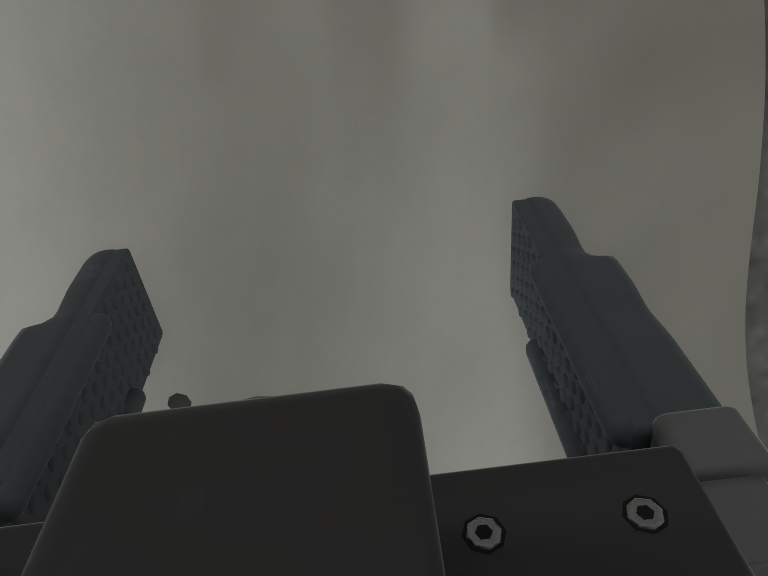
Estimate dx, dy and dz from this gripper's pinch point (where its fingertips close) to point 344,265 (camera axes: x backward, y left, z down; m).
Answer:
(-0.083, 0.001, -0.004)

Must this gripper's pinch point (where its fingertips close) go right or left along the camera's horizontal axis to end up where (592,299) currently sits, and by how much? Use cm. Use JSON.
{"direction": "right", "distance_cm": 5.3}

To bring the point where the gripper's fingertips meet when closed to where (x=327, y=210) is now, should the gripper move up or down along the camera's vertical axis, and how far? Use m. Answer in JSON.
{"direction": "up", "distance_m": 0.025}

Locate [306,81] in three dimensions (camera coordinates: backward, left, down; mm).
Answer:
(-226, 29, -77)

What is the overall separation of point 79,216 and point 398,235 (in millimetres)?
124

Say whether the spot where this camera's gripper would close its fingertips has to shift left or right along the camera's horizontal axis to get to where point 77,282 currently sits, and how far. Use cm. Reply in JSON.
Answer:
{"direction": "left", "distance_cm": 5.5}

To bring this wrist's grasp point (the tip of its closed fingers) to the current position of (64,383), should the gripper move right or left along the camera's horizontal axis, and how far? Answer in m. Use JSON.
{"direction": "left", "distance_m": 0.044}

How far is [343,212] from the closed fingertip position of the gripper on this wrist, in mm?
83

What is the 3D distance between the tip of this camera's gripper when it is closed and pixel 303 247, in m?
0.084

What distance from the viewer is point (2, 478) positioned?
9.3 centimetres

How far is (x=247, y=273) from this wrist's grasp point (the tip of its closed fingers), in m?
0.092

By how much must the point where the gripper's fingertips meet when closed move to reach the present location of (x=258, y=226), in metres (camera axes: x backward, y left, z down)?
(-0.079, 0.035, -0.019)

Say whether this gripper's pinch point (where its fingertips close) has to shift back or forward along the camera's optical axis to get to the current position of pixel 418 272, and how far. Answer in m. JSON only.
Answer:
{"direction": "forward", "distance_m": 0.084}

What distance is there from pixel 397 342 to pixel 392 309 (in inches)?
0.55

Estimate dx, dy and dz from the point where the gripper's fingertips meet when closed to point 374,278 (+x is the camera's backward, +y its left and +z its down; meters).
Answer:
(-0.085, -0.011, 0.001)

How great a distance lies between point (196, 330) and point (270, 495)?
20.9cm

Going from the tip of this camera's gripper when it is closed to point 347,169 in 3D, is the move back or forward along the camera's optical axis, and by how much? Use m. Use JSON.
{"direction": "forward", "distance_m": 0.076}

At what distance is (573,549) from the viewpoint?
0.209 feet

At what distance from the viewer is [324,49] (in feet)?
0.736

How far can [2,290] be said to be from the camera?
240mm
